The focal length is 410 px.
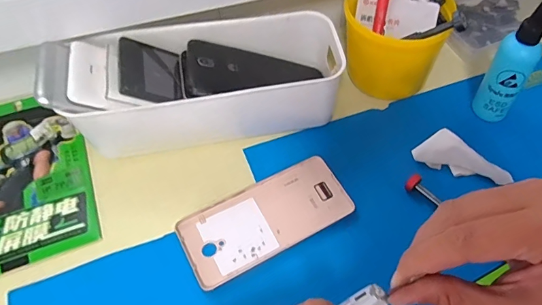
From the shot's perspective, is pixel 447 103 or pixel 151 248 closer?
pixel 151 248

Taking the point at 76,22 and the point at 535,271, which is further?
the point at 76,22

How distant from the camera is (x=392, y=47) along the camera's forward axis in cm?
37.7

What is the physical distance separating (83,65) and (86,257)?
162 millimetres

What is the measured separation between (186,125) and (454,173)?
0.269 m

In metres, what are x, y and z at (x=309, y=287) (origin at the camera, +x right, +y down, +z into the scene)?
(0.033, 0.111, 0.336)

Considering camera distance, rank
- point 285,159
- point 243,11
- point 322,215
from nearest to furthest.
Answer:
point 322,215
point 285,159
point 243,11

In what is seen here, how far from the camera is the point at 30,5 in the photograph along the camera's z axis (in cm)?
40.8

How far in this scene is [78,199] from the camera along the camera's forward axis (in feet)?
1.329

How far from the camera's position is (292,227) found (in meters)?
0.369

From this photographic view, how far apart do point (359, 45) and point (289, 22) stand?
7.5cm

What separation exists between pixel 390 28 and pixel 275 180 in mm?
202

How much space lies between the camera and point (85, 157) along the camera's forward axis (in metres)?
0.432

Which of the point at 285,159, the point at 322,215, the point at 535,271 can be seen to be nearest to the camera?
the point at 535,271

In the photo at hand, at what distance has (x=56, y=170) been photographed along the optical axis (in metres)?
0.423

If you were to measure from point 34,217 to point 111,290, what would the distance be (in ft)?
0.329

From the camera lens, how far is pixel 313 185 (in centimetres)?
39.1

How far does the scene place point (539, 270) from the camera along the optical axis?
18.2 cm

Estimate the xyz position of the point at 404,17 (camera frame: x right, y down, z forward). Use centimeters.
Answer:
(14.2, -14.4, 42.8)

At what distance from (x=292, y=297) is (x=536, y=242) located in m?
0.204

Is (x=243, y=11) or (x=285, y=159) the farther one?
(x=243, y=11)

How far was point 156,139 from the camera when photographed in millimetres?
423

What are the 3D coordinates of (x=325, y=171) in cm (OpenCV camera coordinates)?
(5.4, 1.8, 39.4)
